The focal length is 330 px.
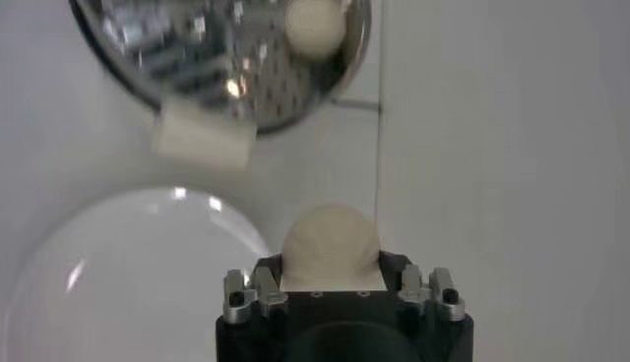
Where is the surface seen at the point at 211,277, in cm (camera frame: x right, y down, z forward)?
(-15.2, 13.0, 46.2)

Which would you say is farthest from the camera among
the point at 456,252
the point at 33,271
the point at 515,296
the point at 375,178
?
the point at 515,296

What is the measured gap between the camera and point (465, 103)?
0.74m

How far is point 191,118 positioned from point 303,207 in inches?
11.42

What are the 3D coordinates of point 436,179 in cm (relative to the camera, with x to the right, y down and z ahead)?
(25.0, -1.6, 68.0)

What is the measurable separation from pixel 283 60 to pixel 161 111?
17.2 cm

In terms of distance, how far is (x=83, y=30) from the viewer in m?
0.29

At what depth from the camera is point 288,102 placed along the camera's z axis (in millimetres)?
393

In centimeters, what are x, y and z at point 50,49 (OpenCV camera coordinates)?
(-33.4, -17.2, 40.2)

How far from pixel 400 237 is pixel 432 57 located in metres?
0.40

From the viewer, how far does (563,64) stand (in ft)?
3.07

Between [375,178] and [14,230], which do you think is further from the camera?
[375,178]

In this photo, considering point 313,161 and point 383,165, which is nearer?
point 313,161

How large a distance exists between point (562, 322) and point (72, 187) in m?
1.10

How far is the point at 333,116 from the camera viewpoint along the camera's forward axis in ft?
1.92

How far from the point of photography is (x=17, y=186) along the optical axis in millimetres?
376

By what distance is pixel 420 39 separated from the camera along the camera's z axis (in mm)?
693

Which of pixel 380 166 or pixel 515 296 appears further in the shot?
pixel 515 296

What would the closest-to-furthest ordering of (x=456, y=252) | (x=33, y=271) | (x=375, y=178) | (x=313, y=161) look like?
(x=33, y=271), (x=313, y=161), (x=375, y=178), (x=456, y=252)

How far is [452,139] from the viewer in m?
0.71

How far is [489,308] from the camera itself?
2.364 ft

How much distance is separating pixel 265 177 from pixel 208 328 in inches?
9.19

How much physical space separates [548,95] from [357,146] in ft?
2.18
